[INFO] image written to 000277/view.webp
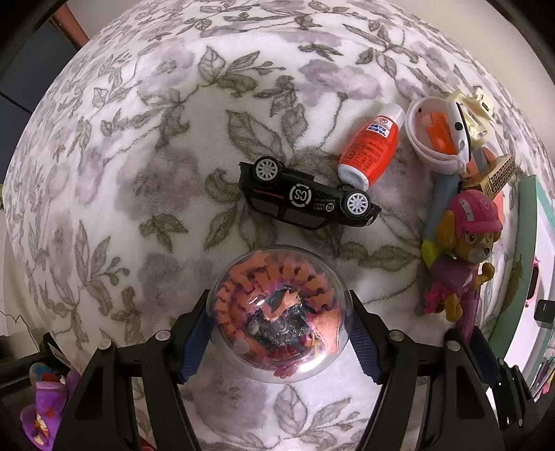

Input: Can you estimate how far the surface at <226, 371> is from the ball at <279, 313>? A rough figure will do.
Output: 166 mm
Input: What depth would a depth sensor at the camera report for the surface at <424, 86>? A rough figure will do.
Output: 211 mm
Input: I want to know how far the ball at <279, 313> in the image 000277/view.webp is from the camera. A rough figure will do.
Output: 92 mm
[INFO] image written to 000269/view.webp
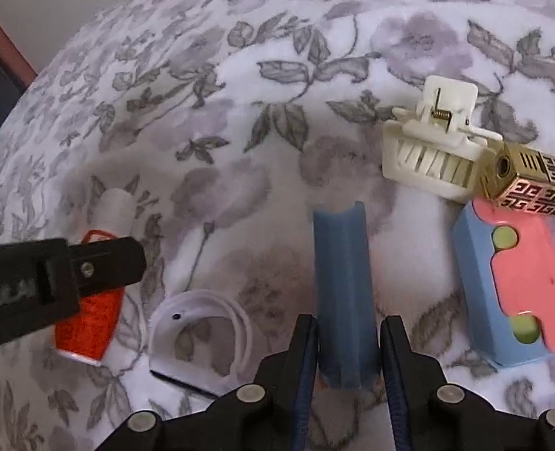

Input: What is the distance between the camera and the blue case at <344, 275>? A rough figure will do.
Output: 109 mm
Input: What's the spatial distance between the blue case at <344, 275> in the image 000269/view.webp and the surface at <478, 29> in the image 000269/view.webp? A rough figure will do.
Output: 204 mm
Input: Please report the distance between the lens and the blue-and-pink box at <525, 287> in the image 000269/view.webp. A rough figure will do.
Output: 107 mm
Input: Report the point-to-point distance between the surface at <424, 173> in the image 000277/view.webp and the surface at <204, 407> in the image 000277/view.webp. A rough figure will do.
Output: 396 mm
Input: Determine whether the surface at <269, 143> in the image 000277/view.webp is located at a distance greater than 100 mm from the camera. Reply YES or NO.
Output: YES
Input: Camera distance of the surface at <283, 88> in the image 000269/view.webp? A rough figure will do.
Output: 230 mm
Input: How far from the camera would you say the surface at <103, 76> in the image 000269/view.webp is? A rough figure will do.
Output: 381 mm
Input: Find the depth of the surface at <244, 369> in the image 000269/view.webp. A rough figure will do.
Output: 142 mm
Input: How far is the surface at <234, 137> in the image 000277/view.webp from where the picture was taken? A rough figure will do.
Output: 231 mm
